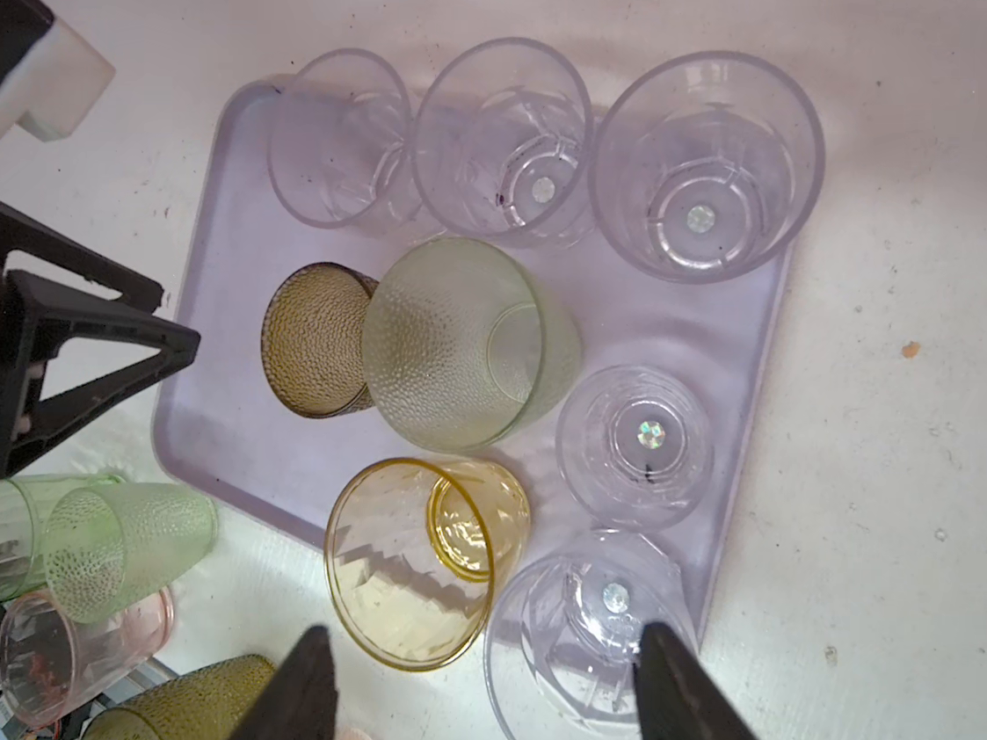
Question: How far should the end effector advance along its axis to be level with the lilac tray @ column 272, row 460?
(A) 118 millimeters
(B) 253 millimeters
(C) 372 millimeters
(D) 173 millimeters
Answer: B

Question: If I wanted my jaws lined up with the lilac tray @ column 272, row 460, how far would I slide sideways?
(A) right 132 millimeters
(B) left 132 millimeters
Answer: B

